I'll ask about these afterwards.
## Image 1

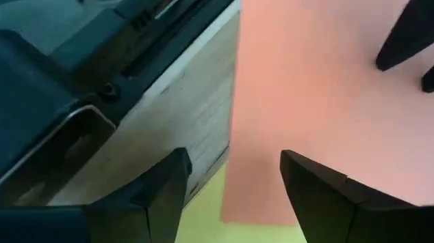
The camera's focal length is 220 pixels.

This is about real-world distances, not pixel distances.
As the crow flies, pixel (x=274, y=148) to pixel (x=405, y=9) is 4in.
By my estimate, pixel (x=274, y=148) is 5in from the camera.
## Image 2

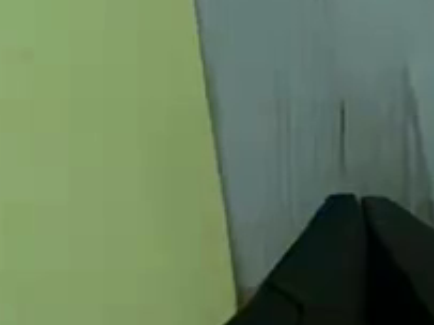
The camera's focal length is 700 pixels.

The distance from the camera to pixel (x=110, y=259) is 5in.
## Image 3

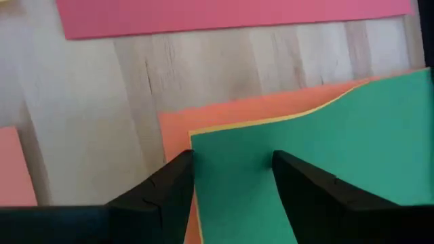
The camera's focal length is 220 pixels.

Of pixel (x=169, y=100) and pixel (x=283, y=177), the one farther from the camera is pixel (x=169, y=100).
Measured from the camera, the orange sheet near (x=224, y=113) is 6in away.
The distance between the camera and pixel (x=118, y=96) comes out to 5in.
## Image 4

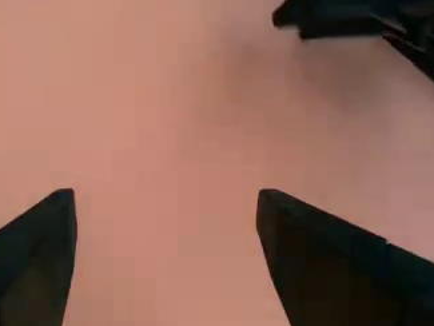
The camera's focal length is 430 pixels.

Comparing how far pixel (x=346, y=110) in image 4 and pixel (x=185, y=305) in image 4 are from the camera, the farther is pixel (x=346, y=110) in image 4.
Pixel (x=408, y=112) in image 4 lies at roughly 14in from the camera.
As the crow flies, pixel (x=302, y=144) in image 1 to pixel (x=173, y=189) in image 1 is 4in.
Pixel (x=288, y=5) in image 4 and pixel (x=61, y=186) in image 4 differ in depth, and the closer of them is pixel (x=61, y=186) in image 4.
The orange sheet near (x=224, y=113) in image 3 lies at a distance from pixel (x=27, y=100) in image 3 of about 4in.
